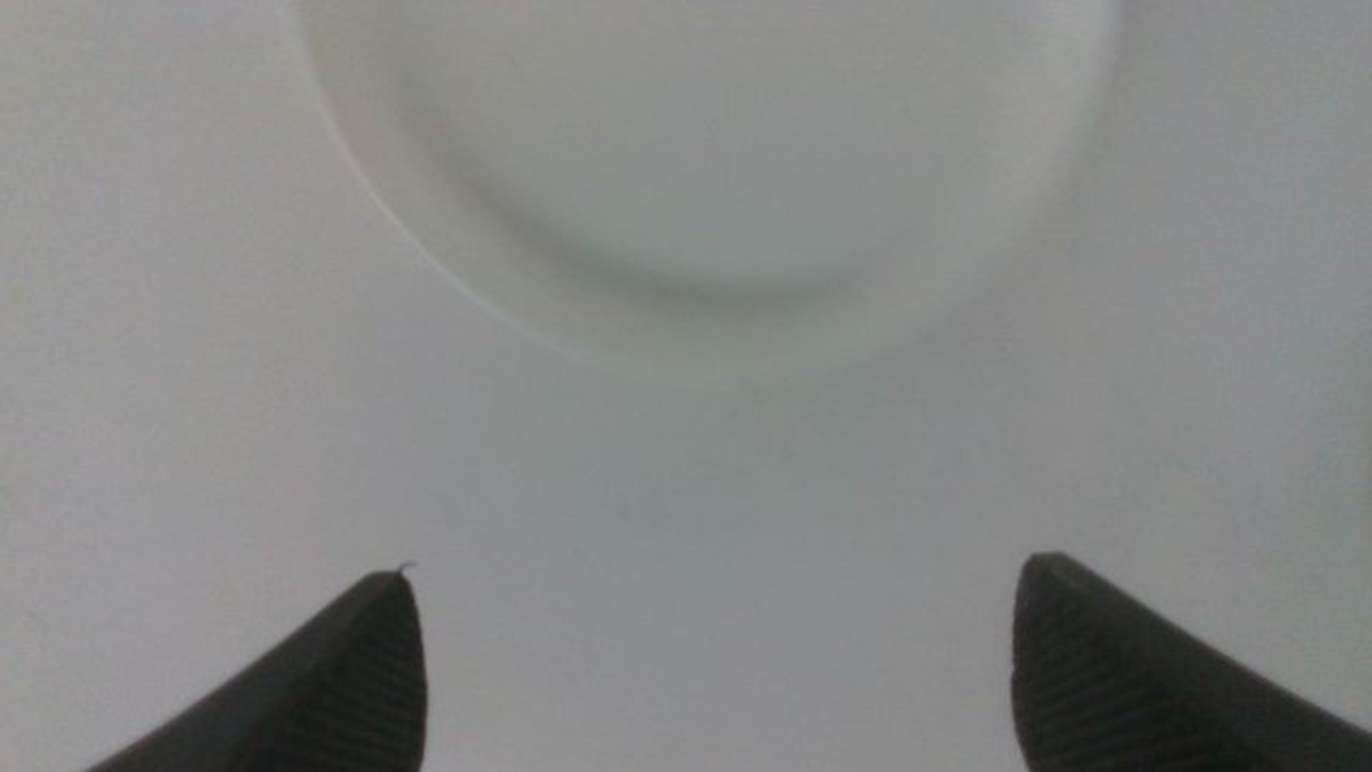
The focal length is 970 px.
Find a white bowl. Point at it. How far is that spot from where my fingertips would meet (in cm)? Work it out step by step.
Where the fingertips would meet: pixel (717, 639), depth ≈ 11.9 cm
White bowl: pixel (708, 159), depth ≈ 24.6 cm
Forward = object depth - fingertip depth = 24.6 - 11.9 = 12.7 cm
Right of the fingertips ≈ 0.2 cm
Down from the fingertips ≈ -8.9 cm
Total distance = √(forward² + right² + down²) = √(12.7² + 0.2² + (-8.9)²) = 15.5 cm
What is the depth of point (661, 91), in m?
0.24
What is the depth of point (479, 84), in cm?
24.1
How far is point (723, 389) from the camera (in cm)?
25.5
